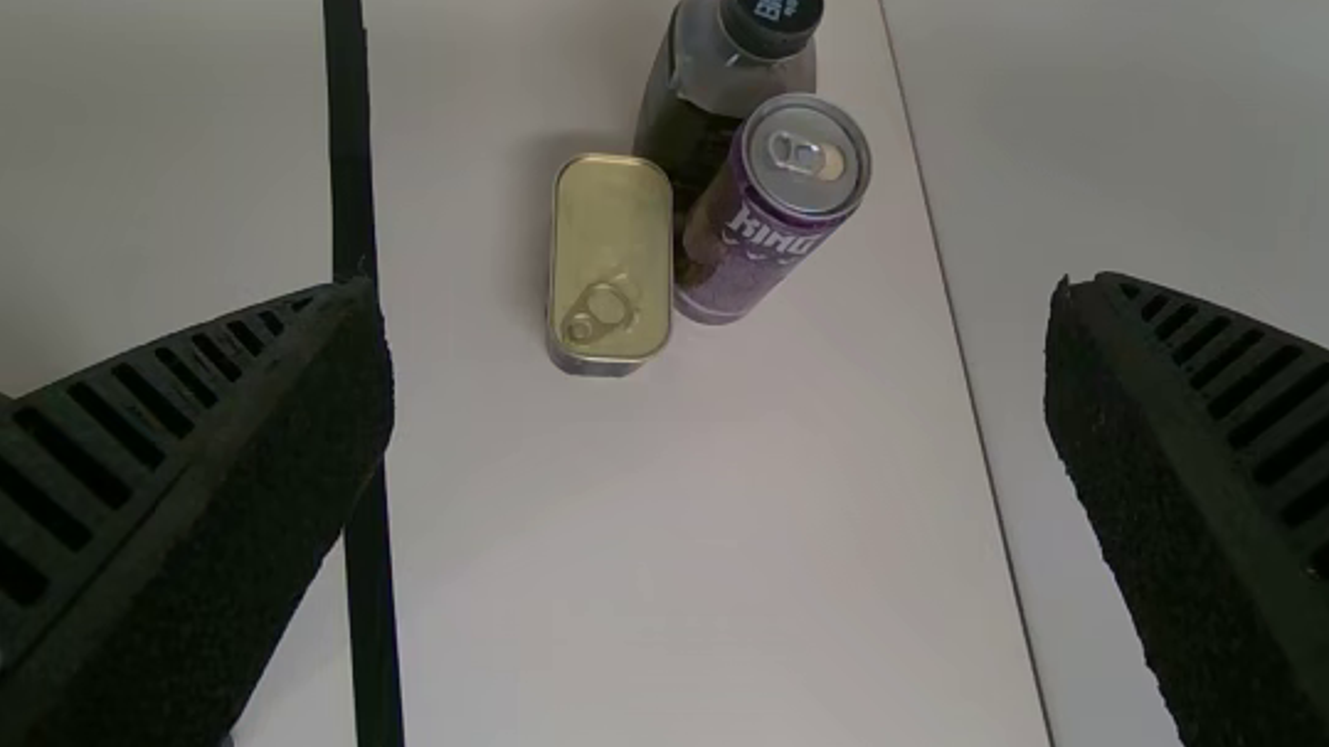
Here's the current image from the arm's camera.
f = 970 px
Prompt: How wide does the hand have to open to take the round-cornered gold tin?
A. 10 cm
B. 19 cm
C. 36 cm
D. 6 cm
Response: D. 6 cm

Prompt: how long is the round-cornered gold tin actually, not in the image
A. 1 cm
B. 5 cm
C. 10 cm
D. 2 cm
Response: C. 10 cm

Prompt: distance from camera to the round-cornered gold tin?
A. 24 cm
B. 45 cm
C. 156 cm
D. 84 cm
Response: B. 45 cm

